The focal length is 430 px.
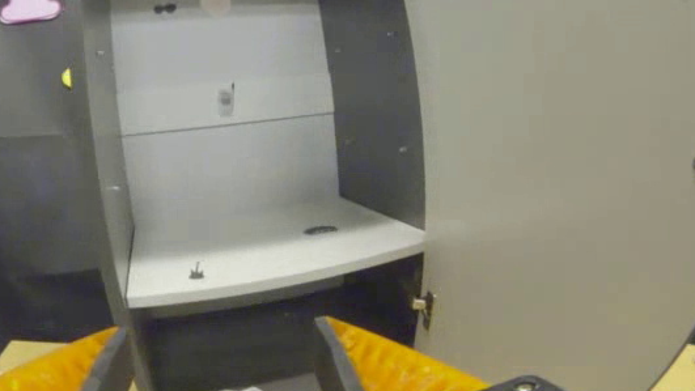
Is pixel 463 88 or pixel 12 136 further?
pixel 12 136

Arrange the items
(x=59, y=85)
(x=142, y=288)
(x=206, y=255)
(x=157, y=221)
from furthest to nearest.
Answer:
1. (x=59, y=85)
2. (x=157, y=221)
3. (x=206, y=255)
4. (x=142, y=288)

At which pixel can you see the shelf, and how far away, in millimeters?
[262,255], 500 millimeters

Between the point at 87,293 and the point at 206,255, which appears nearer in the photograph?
the point at 206,255

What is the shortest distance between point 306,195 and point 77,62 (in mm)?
495

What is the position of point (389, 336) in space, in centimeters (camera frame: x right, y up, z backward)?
(8.0, -25.1, -62.8)

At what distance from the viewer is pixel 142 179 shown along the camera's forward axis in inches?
23.93

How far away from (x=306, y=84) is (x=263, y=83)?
7.8 centimetres

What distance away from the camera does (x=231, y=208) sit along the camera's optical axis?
0.688 metres

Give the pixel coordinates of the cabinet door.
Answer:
(550,66)

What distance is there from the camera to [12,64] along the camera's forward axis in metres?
0.729

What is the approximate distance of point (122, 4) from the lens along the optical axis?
1.710ft

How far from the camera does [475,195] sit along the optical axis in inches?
16.98

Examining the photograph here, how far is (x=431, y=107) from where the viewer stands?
47.2 cm

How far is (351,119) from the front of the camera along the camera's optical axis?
0.666 metres

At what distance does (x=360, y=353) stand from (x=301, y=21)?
2.192 feet

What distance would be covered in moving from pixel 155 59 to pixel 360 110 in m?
0.339

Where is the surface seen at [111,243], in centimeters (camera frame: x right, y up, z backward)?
(-21.9, -6.2, -35.5)

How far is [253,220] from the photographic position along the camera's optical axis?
64.8 centimetres
